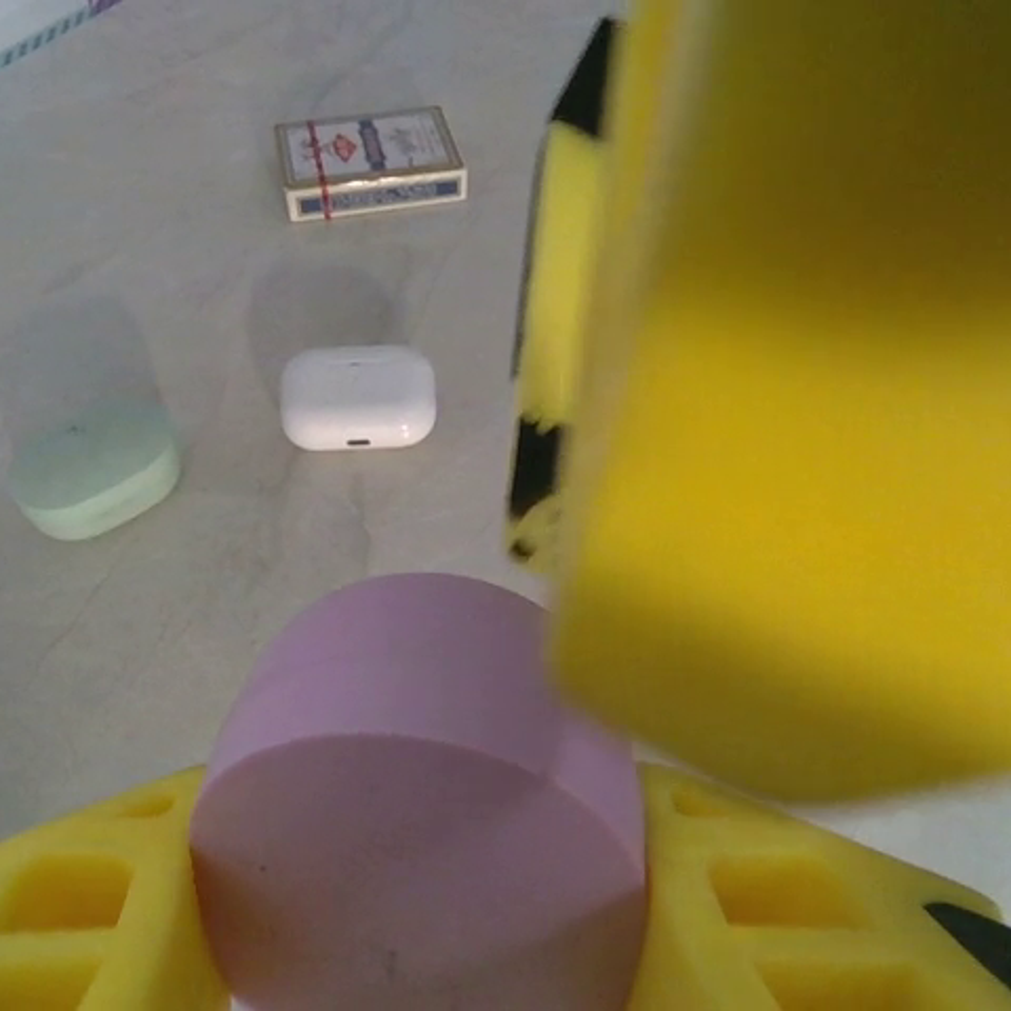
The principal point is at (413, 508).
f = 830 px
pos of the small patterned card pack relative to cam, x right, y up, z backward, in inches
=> (-0.8, 6.6, -15.9)
